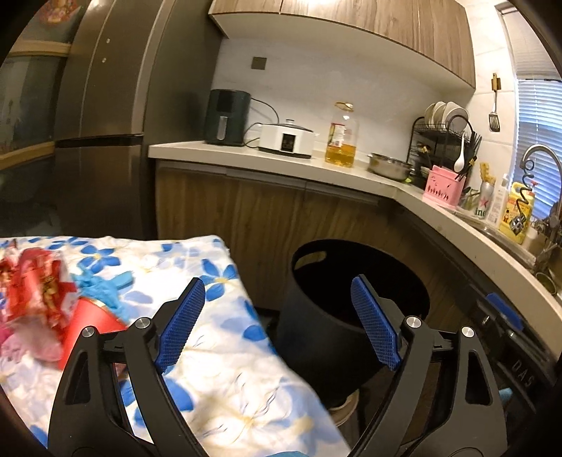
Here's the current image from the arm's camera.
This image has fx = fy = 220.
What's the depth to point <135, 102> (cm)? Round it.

The camera is 54 cm from point <135, 102>.

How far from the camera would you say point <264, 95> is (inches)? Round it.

44 in, roughly.

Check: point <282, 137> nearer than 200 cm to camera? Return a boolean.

True

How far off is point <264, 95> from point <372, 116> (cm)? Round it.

~68 cm

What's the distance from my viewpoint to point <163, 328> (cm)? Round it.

Close to 7 cm.

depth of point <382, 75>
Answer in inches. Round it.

That's 40 in.

